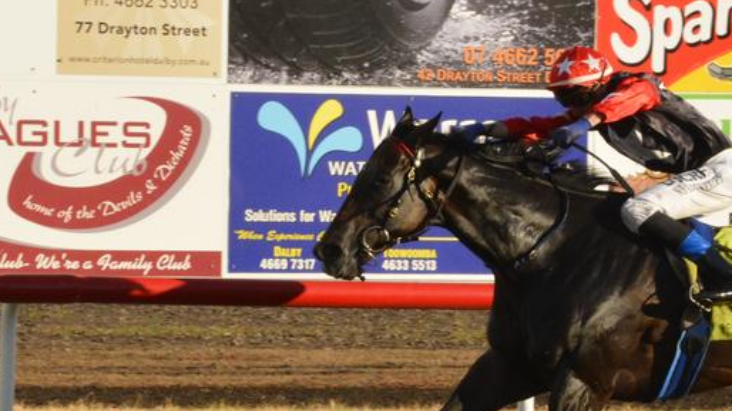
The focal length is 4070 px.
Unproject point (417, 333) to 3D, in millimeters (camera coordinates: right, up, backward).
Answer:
(717, -1769, -56291)

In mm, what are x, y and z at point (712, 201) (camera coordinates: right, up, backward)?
(1321, 16, -15583)

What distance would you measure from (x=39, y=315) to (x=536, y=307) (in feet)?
141

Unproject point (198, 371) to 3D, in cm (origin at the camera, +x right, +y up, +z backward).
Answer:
(-177, -176, -4305)

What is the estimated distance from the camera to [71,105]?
715 inches

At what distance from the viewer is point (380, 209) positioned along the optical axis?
51.4 ft

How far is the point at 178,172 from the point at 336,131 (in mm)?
833

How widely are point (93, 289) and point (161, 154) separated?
2015 mm

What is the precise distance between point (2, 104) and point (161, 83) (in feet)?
2.52

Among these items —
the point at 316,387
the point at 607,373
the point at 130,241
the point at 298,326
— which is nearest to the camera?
the point at 607,373

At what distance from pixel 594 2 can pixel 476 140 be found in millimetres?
3100

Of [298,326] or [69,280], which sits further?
[298,326]

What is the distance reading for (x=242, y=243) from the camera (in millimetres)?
18728

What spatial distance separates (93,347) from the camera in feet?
161

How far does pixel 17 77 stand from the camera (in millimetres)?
18049

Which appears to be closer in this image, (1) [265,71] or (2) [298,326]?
(1) [265,71]

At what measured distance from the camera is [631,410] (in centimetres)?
3552

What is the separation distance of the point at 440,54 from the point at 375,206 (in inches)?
135

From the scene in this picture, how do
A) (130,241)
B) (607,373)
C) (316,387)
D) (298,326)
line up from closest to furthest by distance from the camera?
(607,373)
(130,241)
(316,387)
(298,326)

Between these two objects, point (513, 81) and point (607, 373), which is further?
point (513, 81)

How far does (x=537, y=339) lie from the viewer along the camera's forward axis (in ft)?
49.8

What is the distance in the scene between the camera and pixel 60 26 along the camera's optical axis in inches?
713

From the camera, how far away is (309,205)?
18799 millimetres
